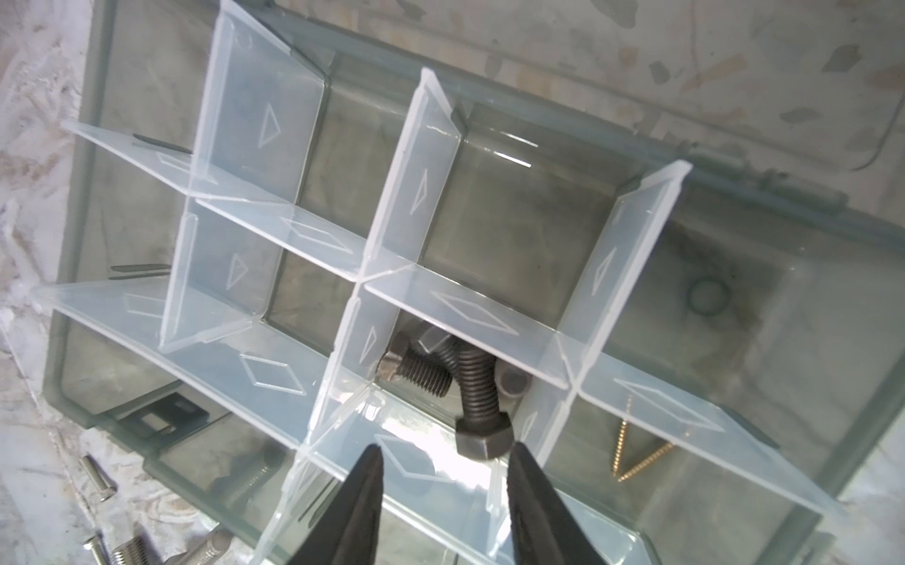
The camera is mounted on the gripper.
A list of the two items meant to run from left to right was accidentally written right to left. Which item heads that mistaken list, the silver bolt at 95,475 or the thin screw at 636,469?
The thin screw

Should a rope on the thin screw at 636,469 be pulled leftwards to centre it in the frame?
Yes

